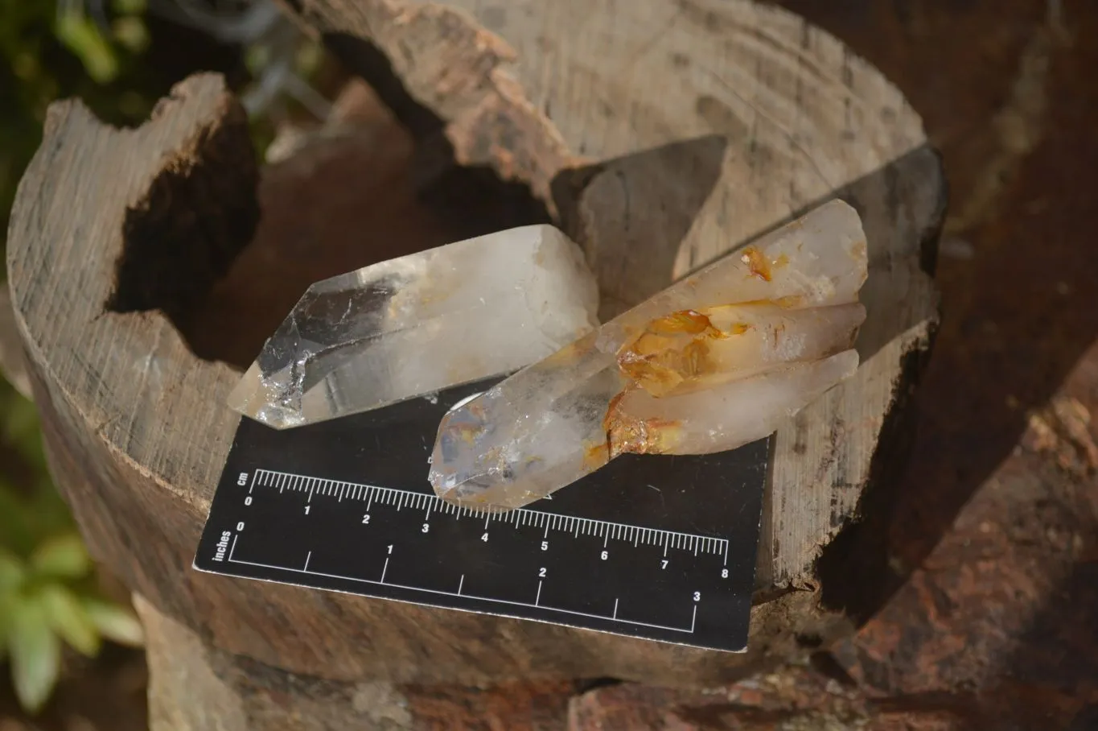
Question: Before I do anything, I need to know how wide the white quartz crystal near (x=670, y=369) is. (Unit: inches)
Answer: 1

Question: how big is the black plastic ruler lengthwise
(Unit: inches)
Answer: 3

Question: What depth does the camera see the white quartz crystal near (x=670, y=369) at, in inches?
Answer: 10

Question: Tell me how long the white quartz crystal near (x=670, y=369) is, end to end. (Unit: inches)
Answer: 3

